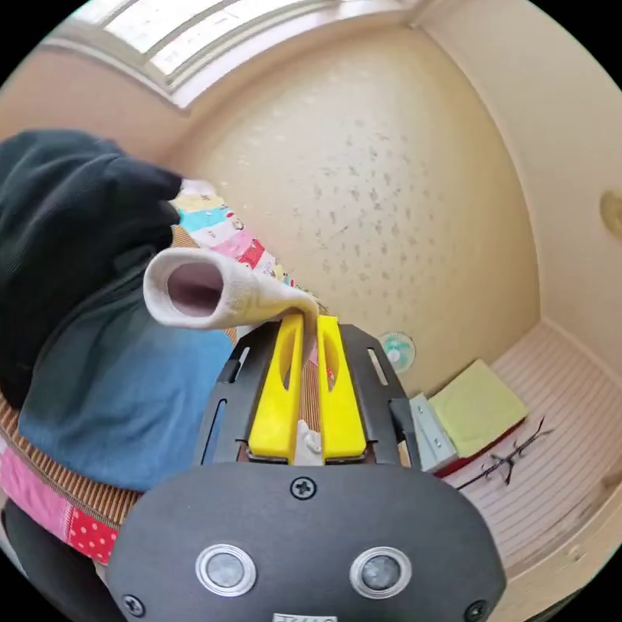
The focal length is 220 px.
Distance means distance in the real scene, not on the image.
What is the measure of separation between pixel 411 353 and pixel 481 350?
1890 millimetres

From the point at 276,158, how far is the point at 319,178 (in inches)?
19.28

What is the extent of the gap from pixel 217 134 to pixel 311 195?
124.6 cm

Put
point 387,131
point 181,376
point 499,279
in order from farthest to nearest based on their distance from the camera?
point 499,279, point 387,131, point 181,376

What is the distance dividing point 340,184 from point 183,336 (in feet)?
7.203

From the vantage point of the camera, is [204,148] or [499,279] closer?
[204,148]

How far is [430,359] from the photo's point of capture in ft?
9.750

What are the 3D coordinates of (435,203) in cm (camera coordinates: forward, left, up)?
(208.6, -142.3, 125.1)

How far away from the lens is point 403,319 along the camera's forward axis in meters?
2.664

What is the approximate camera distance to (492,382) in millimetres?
2583

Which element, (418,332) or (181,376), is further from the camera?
(418,332)

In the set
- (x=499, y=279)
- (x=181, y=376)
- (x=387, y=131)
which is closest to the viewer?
(x=181, y=376)

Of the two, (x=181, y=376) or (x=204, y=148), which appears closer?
(x=181, y=376)

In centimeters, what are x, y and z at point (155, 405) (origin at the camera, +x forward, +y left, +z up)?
(25.1, 22.9, -13.6)

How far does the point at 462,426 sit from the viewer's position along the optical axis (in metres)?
2.488

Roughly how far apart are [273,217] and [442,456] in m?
3.721

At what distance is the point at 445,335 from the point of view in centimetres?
281.0

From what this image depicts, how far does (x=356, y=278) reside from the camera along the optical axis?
243.1cm

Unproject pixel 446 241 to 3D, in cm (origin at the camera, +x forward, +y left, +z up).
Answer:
(226.6, -163.6, 85.6)

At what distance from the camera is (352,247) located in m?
2.284

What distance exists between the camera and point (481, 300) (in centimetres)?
260.2

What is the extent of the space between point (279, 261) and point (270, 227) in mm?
375

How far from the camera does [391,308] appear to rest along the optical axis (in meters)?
2.595
